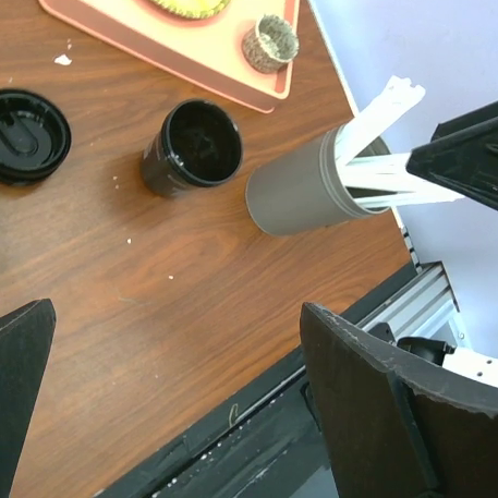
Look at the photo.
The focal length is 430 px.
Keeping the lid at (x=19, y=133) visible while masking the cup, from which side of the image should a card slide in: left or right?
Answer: right
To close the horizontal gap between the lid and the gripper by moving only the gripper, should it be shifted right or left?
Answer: left
